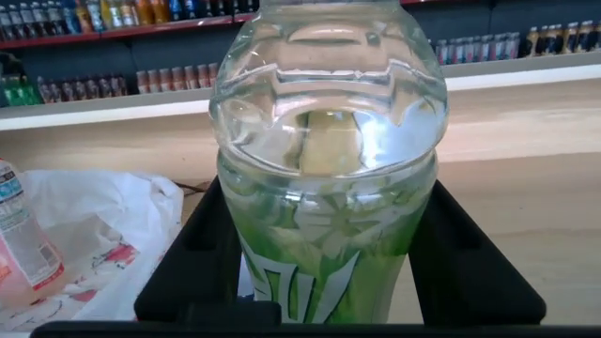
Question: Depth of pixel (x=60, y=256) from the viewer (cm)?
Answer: It's about 36.4 cm away.

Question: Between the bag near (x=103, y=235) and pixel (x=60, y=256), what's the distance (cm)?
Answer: Just about 6.6 cm.

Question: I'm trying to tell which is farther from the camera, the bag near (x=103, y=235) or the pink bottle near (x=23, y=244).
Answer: The bag is the more distant one.

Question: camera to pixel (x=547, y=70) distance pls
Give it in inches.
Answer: I'd say 17.4 in.

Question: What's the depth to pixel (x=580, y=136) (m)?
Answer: Roughly 0.520 m.

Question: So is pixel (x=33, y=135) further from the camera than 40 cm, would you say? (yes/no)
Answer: Yes.

